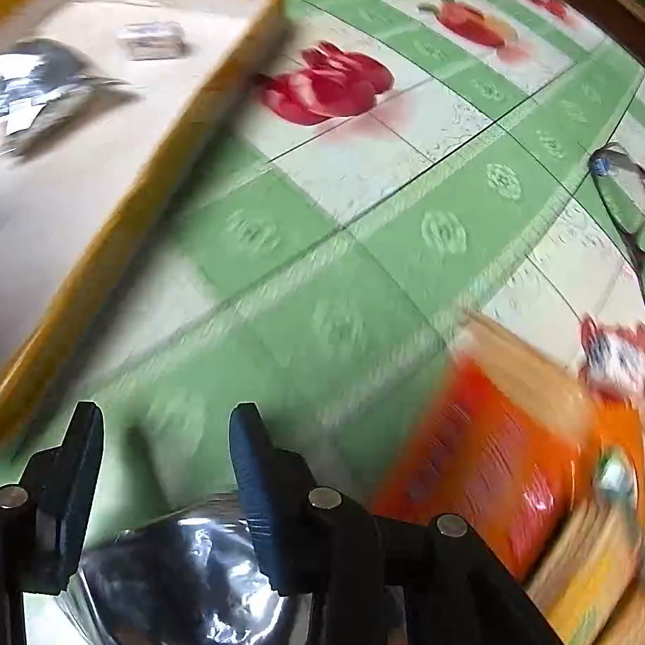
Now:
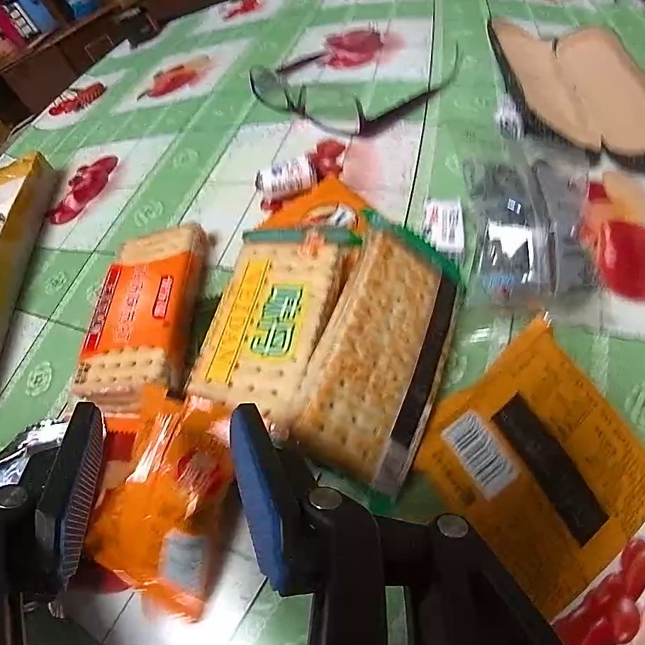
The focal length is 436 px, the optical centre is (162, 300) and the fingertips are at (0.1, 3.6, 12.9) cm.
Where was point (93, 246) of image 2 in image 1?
[342, 215]
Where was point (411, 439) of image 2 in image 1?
out of view
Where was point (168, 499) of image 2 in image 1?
out of view
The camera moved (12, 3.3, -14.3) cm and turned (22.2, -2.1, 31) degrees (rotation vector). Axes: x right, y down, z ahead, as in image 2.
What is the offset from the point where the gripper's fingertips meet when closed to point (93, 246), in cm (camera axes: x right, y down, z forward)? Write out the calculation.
Same point in image 1: (342, 215)
Lens distortion: large, but it mostly cancels out here
Without the rotation = (342, 215) rotated by (-22.2, 2.1, -31) degrees = (329, 294)
Shift in x = 329 - 93 = 236 px
Pixels from centre = 329 - 162 = 167 px
Depth = (focal length * move right - pixels from centre * move ahead) / shift = (436 * 12 - 167 * (-14.3)) / 236 = (5232 - (-2388.1)) / 236 = 7620.1 / 236 = 32.3 cm
Right of the camera = (x - centre x) * depth / focal length = (93 - 162) * 32.3 / 436 = -5.1 cm
Down from the camera = (y - centre y) * depth / focal length = (246 - 300) * 32.3 / 436 = -4.0 cm
Offset = (right, down, depth) - fingertips = (-5.1, -4.0, 32.3) - (0.1, 3.6, 12.9) = (-5.2, -7.6, 19.4) cm
Would the fingertips close on that exact spot? no
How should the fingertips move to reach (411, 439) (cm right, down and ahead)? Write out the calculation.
Same point in image 1: out of view, so can't triangulate
Estimated depth ≈ 12.3 cm
Right of the camera ≈ 8.3 cm
Down from the camera ≈ 4.6 cm
Offset = (right, down, depth) - fingertips = (8.3, 4.6, 12.3) - (0.1, 3.6, 12.9) = (8.2, 1.0, -0.6) cm
Would the fingertips close on that exact spot? no
